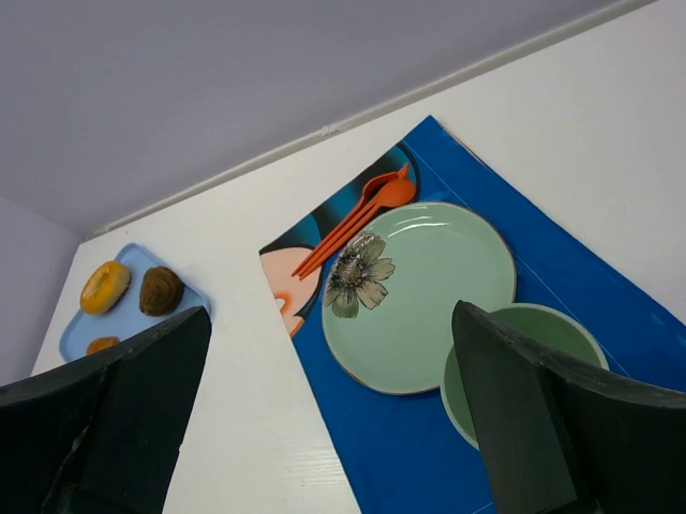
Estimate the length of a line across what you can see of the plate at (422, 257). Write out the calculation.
True span ≈ 19.6 cm
Opposite edges: (345, 368), (478, 216)
Span in pixels = √((478 - 345)² + (368 - 216)²) = 202 px
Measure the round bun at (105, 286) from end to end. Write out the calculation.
True span ≈ 9.3 cm
Opposite edges: (87, 312), (122, 264)
Span in pixels = √((122 - 87)² + (312 - 264)²) = 59 px
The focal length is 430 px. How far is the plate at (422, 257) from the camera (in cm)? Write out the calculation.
Depth = focal length × true span / span in pixels = 430 × 19.6 / 202 = 41.7 cm
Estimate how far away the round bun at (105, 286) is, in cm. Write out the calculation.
Depth = focal length × true span / span in pixels = 430 × 9.3 / 59 = 67.8 cm
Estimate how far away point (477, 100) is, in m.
0.505
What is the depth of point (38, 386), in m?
0.073
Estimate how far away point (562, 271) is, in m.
0.362
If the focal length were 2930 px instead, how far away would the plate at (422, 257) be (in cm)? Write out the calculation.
Depth = focal length × true span / span in pixels = 2930 × 19.6 / 202 = 284.3 cm
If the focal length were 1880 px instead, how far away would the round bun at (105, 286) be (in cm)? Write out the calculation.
Depth = focal length × true span / span in pixels = 1880 × 9.3 / 59 = 296.3 cm
